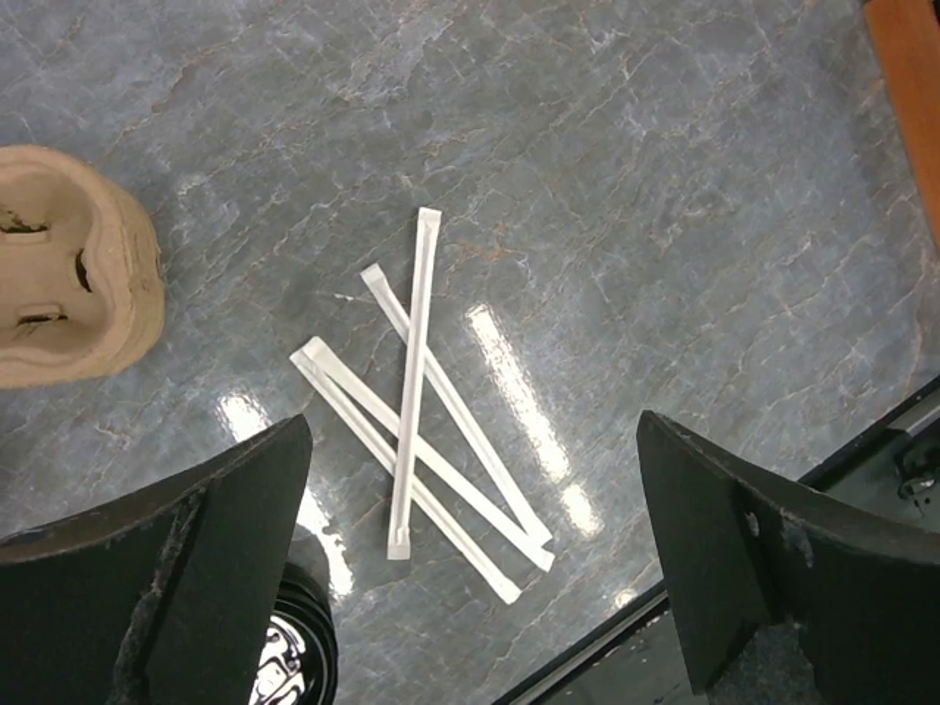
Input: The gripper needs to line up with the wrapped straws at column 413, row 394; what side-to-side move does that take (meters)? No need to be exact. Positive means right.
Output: -0.04
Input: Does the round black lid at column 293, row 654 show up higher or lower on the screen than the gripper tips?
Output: lower
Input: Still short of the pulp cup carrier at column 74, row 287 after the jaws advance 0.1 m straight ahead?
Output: yes
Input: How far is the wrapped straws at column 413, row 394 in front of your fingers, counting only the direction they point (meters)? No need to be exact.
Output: 0.15
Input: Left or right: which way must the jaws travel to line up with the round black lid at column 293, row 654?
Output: left
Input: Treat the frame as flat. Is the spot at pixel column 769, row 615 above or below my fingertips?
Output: below
